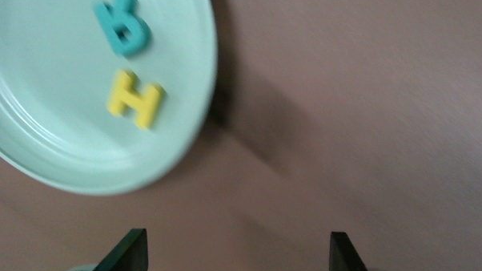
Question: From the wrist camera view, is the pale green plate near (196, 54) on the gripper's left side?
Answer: Yes.

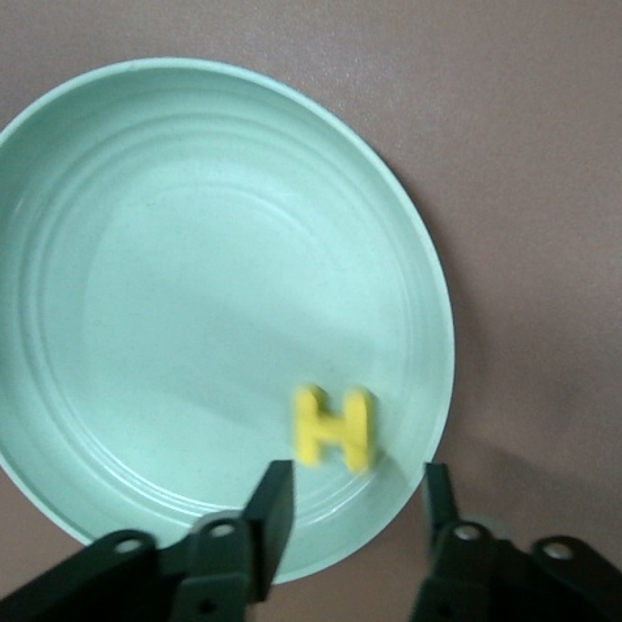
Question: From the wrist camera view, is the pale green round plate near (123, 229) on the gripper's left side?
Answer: Yes.

